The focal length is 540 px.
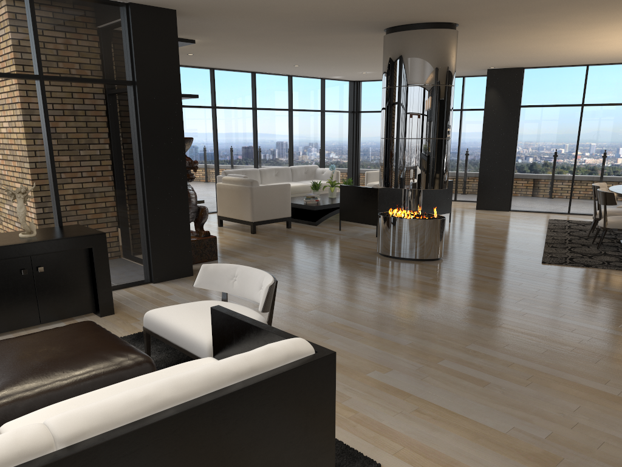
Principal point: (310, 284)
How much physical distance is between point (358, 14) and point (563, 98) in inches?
247

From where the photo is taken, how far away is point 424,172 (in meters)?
6.42

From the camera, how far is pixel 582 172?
33.7ft

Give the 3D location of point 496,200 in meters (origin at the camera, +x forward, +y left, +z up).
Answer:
(10.95, -3.79, 1.72)

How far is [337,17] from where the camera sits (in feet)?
18.7

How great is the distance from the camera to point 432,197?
9074mm

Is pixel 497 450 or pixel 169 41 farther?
pixel 169 41

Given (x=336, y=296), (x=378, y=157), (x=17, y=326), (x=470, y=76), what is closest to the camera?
(x=17, y=326)

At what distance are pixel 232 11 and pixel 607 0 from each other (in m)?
3.59

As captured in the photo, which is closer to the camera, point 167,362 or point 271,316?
point 271,316

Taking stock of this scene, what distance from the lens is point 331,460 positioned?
2.19 metres

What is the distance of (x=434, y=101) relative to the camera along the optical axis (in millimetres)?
6195

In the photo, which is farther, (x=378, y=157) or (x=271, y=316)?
(x=378, y=157)

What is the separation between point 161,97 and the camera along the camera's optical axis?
213 inches

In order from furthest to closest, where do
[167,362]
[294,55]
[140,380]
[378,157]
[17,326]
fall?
[378,157] > [294,55] > [17,326] > [167,362] > [140,380]

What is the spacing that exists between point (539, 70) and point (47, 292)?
9.59 meters

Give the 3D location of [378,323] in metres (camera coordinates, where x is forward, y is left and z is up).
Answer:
(4.56, -0.58, -0.33)

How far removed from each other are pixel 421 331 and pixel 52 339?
8.96 feet

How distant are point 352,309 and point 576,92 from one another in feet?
25.7

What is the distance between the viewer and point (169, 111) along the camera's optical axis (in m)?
5.50

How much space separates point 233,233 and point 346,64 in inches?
151

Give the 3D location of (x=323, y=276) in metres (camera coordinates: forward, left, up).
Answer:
(6.02, -0.14, 0.09)

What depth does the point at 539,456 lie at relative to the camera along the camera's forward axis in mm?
2681
